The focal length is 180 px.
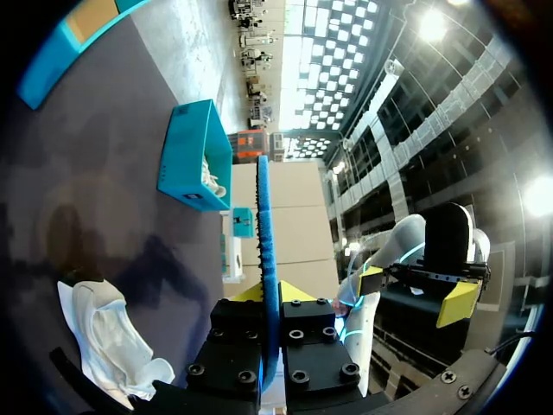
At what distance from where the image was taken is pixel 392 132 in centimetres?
481.5

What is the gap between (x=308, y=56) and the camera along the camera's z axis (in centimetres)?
475.4

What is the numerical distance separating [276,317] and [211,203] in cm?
60.7

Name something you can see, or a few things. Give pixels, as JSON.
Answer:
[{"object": "shoe", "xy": [103, 332]}, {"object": "insole", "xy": [262, 208]}]

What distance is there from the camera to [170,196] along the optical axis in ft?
1.649

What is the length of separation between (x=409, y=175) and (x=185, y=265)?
20.389 feet

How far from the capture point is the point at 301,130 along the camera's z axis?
7934mm

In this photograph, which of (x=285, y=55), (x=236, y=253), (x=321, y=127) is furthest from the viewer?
(x=321, y=127)

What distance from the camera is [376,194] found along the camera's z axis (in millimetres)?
6196

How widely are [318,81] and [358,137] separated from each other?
2.881m

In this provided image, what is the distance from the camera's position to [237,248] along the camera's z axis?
6.052ft

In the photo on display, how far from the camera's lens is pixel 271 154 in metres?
4.132

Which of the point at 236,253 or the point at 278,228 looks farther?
the point at 278,228

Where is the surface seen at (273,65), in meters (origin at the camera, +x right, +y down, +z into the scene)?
(-0.050, -5.641, 5.373)

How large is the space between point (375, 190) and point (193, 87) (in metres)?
6.387

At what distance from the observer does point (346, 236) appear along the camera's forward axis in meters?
7.739

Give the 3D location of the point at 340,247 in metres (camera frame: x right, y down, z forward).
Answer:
(2.973, 1.610, 7.746)

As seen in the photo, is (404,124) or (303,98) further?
(303,98)
